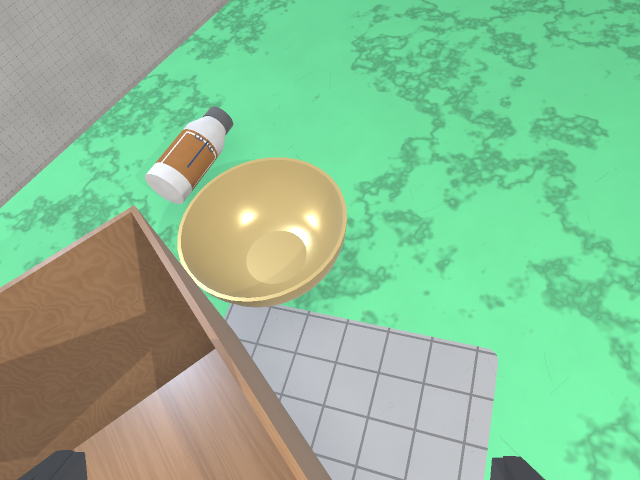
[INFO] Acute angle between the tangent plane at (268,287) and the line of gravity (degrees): 79
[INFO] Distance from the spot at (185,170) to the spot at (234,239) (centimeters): 8.8
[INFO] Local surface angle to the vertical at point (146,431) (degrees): 90
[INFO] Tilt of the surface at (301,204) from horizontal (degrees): 50
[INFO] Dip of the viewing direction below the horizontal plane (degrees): 56
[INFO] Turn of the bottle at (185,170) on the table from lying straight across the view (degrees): 63
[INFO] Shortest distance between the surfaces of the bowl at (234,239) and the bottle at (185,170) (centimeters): 5.1
